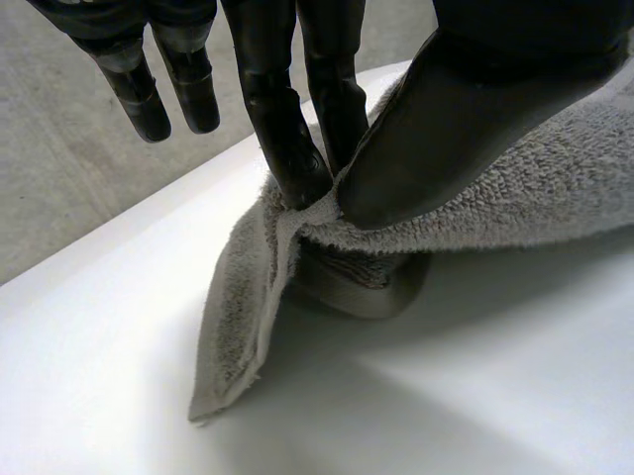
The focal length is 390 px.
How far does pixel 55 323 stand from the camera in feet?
1.194

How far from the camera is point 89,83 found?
57.2 centimetres

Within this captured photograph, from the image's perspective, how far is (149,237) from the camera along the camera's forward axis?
483 mm

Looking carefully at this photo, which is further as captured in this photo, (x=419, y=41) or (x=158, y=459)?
(x=419, y=41)

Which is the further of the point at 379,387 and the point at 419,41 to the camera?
the point at 419,41

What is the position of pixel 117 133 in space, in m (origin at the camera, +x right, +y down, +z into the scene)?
(-0.315, -0.169, 0.606)

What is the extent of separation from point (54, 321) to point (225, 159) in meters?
0.384

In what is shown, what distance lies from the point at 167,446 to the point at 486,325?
160 mm

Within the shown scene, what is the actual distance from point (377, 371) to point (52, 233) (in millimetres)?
573

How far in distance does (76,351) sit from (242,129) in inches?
21.68

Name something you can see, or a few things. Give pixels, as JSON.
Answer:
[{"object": "flatter woven hem", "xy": [275, 272]}]

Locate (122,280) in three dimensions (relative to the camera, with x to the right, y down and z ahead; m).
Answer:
(-0.201, 0.041, 0.397)

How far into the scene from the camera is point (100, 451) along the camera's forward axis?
0.197 metres

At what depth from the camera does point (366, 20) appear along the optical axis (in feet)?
3.141

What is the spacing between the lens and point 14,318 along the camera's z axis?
41.4cm

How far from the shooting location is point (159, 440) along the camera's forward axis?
0.619ft

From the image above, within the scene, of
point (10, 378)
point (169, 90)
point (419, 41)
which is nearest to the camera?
point (10, 378)

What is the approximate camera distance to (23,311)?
42.3cm
